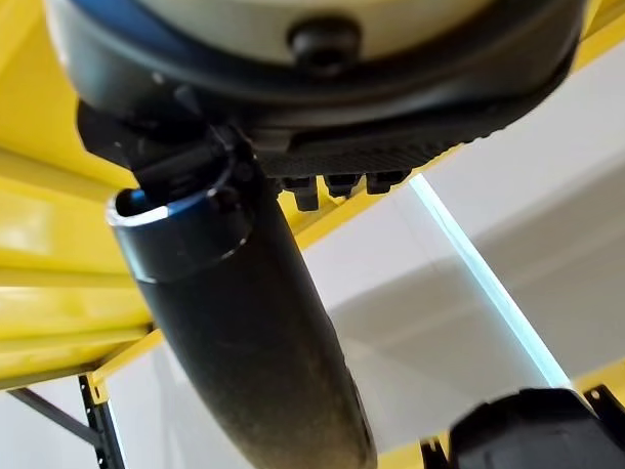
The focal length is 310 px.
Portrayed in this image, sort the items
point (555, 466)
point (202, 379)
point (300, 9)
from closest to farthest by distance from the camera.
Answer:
point (300, 9) → point (202, 379) → point (555, 466)

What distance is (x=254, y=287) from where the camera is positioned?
0.063m

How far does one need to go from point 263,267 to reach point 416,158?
45 mm

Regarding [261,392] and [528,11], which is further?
[261,392]

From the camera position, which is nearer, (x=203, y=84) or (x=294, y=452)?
(x=203, y=84)

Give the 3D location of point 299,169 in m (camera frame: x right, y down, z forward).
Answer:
(-0.003, -0.016, 0.075)

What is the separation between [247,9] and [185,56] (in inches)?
0.45

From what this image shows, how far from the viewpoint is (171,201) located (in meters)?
0.059

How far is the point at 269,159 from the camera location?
0.070 meters

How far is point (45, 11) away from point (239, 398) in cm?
19.9

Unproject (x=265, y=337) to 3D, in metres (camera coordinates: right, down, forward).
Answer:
(-0.010, 0.023, 0.067)

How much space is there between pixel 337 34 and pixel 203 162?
0.103 ft

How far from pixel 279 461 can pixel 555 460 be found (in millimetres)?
106

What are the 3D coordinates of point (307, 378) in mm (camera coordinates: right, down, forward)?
(-1, 36, 75)

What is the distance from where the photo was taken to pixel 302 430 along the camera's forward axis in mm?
82

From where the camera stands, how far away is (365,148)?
0.223 feet

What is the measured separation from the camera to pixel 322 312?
78mm

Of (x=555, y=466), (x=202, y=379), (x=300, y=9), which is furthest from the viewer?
(x=555, y=466)

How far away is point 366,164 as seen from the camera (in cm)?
7.6

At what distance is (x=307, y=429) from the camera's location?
8.3 cm

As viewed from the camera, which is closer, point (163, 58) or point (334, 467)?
point (163, 58)

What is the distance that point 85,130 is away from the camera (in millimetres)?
57

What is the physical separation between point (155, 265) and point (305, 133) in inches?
1.53
